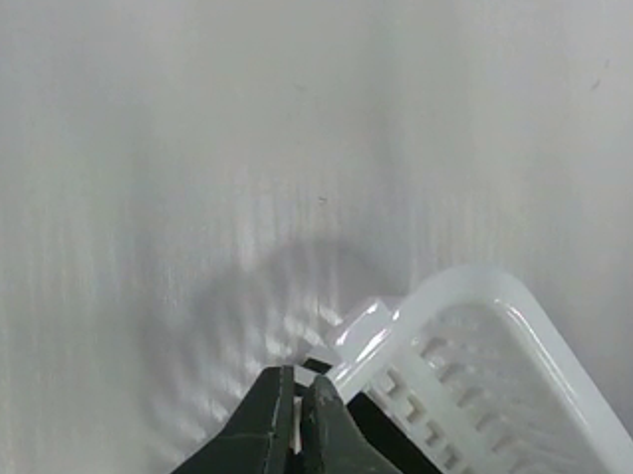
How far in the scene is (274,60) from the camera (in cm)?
18.8

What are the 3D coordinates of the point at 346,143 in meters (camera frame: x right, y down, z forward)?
(0.007, -0.023, 0.197)

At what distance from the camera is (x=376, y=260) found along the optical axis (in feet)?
0.66

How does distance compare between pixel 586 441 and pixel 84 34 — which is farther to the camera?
pixel 586 441

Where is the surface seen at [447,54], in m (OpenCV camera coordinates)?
(0.034, -0.047, 0.208)

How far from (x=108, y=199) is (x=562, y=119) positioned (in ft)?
0.43

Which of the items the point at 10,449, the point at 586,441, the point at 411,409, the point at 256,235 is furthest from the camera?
the point at 586,441

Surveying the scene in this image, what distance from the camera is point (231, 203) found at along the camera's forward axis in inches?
7.26

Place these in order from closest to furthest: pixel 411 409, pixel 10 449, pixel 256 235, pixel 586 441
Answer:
pixel 10 449, pixel 256 235, pixel 411 409, pixel 586 441

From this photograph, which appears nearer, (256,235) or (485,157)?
(256,235)

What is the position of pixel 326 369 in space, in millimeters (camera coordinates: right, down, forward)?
(2, 34, 194)

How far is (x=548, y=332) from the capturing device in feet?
0.74

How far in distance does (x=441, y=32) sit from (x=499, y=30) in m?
0.02

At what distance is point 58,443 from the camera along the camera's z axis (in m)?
0.17

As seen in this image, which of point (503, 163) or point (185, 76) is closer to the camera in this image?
point (185, 76)

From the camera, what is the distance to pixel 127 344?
175 millimetres

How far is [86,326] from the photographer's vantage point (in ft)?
0.56

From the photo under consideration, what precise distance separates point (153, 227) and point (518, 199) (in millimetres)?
104

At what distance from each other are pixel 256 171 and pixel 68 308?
5.4 centimetres

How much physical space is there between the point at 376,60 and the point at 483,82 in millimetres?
33

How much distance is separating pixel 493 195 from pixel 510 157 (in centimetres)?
1.2

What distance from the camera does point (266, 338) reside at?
0.19 metres

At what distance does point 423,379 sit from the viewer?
0.21 m
